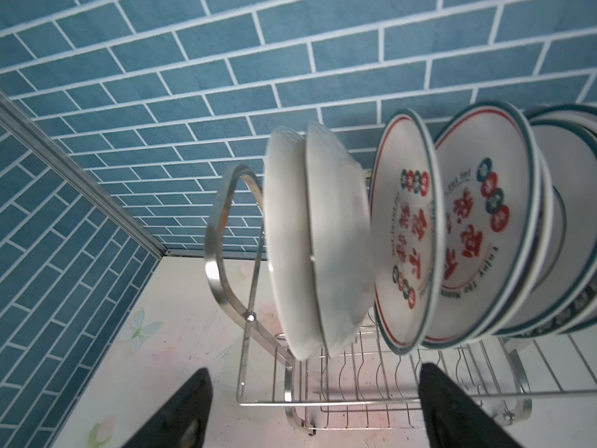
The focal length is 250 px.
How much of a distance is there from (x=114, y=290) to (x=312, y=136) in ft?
2.607

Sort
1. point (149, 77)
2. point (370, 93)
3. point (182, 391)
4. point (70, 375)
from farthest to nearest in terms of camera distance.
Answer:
point (70, 375)
point (149, 77)
point (370, 93)
point (182, 391)

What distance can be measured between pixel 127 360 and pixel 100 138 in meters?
0.487

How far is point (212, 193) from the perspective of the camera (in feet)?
1.997

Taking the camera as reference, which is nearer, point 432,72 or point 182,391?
point 182,391

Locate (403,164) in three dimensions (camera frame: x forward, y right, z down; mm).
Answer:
(218, 92, -48)

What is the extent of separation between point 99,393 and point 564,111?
0.909 meters

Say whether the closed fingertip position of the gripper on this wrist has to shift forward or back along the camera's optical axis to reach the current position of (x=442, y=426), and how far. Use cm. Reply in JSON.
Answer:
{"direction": "back", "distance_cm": 1.8}

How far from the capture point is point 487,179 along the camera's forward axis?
187mm

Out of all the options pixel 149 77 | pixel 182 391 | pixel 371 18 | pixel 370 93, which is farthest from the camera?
pixel 149 77

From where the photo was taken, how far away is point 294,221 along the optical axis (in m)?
0.161

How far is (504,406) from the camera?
399mm

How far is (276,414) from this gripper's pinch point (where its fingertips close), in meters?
0.489

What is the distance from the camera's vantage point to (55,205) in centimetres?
61.3

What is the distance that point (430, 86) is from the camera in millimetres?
344

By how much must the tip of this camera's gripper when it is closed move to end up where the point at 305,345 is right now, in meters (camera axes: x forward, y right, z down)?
(0.088, 0.001, 0.030)

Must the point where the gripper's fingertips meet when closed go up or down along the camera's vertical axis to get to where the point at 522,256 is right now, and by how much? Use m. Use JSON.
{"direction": "up", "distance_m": 0.035}

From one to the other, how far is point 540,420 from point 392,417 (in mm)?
234

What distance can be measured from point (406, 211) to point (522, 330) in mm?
117

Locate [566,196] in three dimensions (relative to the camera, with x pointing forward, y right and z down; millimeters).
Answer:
(170, 192, -18)

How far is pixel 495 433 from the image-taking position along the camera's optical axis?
0.060 metres

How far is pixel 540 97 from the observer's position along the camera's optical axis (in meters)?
0.323

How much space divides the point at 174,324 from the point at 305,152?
2.153 ft

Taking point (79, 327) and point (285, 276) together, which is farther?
point (79, 327)

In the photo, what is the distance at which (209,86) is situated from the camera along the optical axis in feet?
1.363

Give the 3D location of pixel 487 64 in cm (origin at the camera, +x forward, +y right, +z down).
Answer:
(31.1, 23.9, -18.8)

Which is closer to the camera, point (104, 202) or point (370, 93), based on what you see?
point (370, 93)
